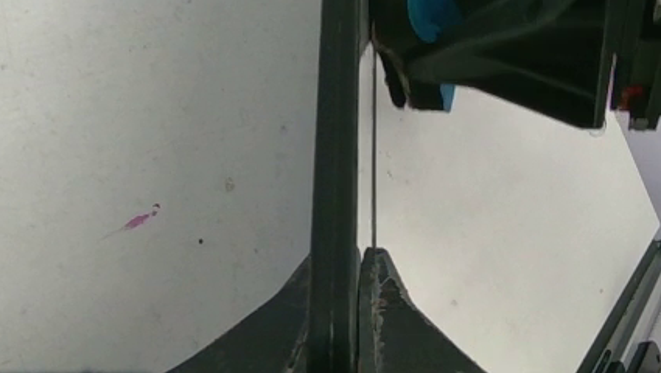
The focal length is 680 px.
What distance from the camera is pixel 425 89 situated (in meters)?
0.274

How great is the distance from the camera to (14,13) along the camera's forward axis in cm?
21.8

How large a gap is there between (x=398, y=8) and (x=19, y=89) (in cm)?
12.8

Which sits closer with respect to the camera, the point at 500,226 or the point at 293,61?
the point at 293,61

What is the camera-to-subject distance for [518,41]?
0.225 m

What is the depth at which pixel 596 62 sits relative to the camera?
0.224 metres

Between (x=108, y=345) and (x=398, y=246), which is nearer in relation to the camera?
(x=108, y=345)

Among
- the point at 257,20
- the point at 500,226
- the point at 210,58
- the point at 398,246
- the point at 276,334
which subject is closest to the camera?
the point at 276,334

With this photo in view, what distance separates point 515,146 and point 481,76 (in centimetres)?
20.6

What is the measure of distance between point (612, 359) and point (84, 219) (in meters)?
0.384

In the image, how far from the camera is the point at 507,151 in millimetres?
440

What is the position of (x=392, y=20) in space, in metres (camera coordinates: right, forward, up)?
(0.023, 0.243, 0.060)

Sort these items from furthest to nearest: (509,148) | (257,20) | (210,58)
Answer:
(509,148), (257,20), (210,58)

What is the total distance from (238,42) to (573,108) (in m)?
0.139

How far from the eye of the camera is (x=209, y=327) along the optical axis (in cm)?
23.5

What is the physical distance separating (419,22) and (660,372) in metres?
0.396

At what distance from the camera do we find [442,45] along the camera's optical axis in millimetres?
249

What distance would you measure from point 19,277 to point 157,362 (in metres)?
0.050

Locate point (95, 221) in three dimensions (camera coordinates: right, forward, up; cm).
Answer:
(-7.3, 21.7, -1.1)

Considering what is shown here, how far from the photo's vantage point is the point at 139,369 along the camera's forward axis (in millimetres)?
213

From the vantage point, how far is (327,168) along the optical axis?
0.301 feet

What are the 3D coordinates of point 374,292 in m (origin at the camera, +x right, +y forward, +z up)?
(0.007, 0.110, -0.017)
